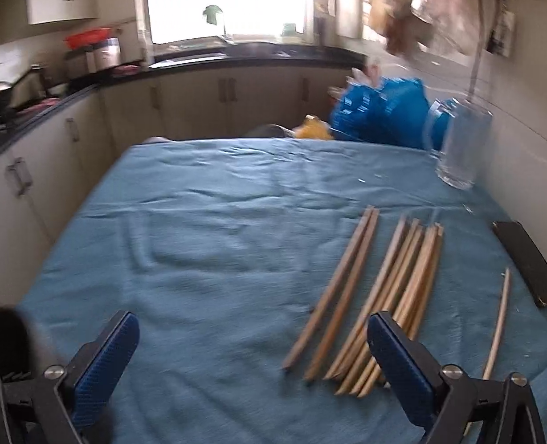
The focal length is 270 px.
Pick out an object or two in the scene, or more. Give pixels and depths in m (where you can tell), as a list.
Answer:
- single chopstick (499, 324)
- blue bag (381, 115): 0.665 m
- blue cloth (212, 248): 0.284 m

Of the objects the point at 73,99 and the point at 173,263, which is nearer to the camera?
the point at 173,263

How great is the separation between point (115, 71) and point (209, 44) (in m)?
0.699

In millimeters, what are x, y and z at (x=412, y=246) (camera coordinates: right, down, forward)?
(162, 27, 289)

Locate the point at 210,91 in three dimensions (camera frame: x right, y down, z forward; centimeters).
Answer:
(-31.4, -67.5, 126.3)

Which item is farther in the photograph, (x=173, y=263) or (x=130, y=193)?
(x=130, y=193)

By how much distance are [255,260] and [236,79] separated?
1236mm

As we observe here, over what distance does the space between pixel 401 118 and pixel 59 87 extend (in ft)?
5.592

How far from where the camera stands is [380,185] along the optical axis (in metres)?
0.400

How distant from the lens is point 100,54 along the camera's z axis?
1041 millimetres

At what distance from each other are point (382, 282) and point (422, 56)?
872mm

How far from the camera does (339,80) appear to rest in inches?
49.29

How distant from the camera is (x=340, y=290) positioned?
9.75 inches

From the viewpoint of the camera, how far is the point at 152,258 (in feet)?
0.880

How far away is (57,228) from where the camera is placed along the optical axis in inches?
35.92

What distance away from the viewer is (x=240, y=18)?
1.501 meters

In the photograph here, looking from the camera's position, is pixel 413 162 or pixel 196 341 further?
pixel 413 162

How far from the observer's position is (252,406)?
16.2 centimetres
